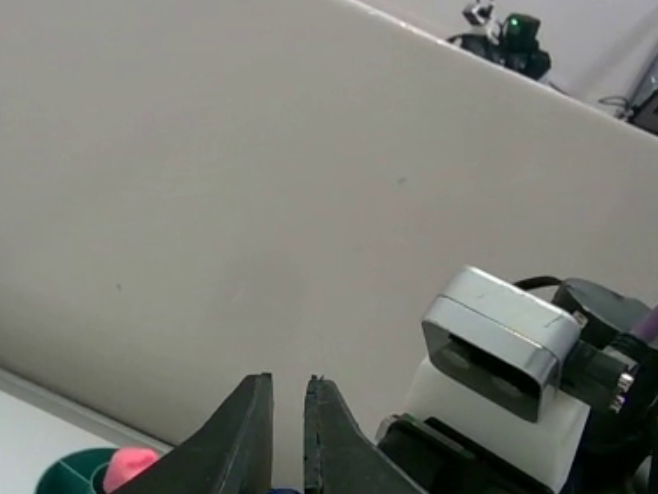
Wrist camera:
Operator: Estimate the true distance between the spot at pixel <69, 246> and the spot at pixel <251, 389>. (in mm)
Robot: 755
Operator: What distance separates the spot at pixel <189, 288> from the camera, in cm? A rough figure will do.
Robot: 82
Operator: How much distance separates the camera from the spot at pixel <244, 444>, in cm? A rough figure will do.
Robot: 10
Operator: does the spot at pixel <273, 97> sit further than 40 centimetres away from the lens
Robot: Yes.
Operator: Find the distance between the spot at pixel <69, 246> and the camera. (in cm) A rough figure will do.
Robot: 83
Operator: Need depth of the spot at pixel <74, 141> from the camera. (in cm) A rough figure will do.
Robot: 78
